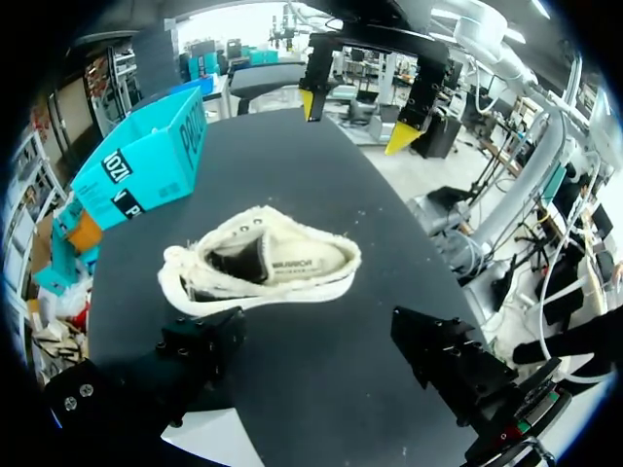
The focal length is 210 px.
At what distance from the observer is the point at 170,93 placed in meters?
0.85

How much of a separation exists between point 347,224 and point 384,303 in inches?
5.56

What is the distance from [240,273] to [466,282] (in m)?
1.10

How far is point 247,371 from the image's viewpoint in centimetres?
20.0

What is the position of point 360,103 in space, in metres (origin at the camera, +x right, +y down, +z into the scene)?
(0.479, -1.527, 1.911)

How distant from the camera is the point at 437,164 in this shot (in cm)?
189.3

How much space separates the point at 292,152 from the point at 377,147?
177.2cm

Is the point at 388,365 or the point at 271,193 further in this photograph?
the point at 271,193

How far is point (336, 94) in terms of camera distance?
8.294 feet

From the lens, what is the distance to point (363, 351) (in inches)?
8.82

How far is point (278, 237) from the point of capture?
0.25m

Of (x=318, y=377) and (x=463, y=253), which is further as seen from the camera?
(x=463, y=253)

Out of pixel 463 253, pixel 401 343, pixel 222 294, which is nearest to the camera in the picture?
pixel 401 343

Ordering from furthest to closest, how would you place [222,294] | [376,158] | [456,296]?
[376,158]
[456,296]
[222,294]

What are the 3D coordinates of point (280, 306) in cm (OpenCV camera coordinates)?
(-4.8, 8.7, 25.3)

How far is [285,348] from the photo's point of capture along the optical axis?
0.22m

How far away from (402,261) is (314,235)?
149 mm

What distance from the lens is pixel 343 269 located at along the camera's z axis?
0.780 ft

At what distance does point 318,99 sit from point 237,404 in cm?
35.3

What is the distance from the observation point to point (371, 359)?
8.59 inches

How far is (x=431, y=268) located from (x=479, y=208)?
1.90 meters

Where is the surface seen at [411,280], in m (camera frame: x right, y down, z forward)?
(0.141, 0.062, 0.284)

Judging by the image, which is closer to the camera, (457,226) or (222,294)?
(222,294)
